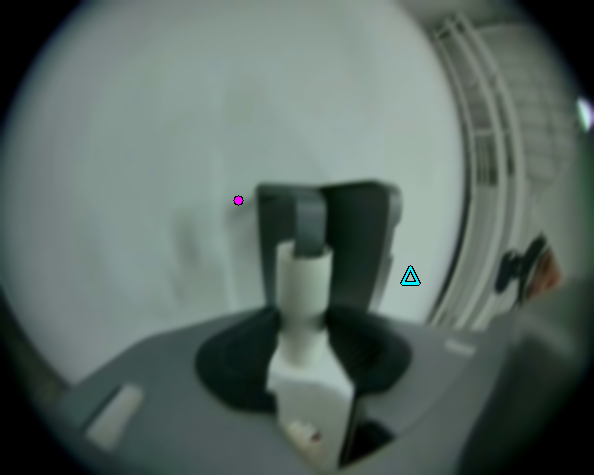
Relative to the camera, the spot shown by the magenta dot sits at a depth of 11.7 centimeters.
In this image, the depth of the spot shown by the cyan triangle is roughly 24.0 centimeters.
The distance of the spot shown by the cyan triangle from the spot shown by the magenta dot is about 33.2 centimeters.
